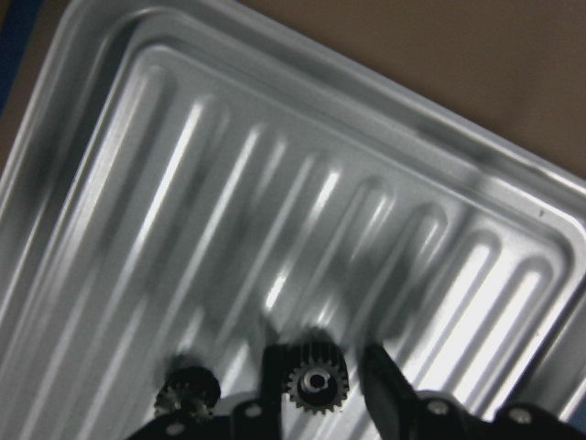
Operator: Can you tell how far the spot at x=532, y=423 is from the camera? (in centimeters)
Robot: 10.2 cm
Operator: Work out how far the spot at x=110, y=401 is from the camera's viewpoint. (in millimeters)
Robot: 162 mm
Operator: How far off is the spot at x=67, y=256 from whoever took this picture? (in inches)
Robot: 6.0 in
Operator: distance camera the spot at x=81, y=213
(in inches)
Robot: 5.9 in
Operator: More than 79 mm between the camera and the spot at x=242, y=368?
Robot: Yes
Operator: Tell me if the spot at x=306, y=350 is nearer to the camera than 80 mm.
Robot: No
